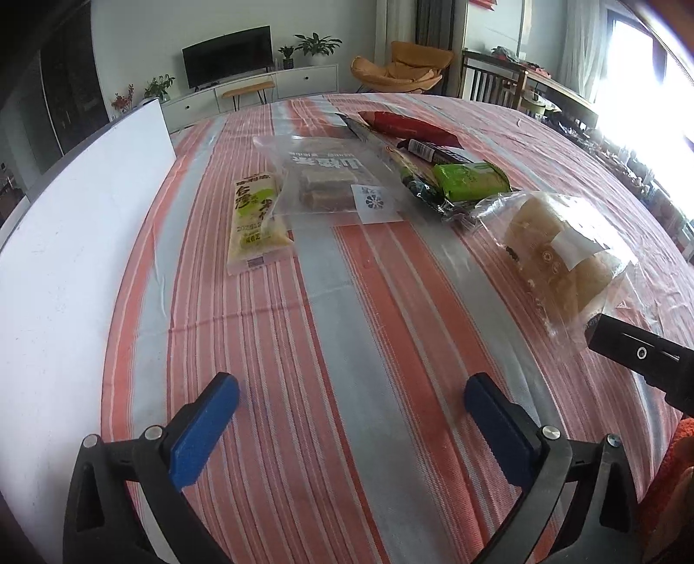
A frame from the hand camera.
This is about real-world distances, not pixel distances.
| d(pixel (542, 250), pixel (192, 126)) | 59.4 centimeters |
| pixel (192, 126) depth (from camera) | 38.3 centimeters |
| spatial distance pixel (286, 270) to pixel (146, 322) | 9.7 centimeters |
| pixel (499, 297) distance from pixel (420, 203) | 9.1 centimeters |
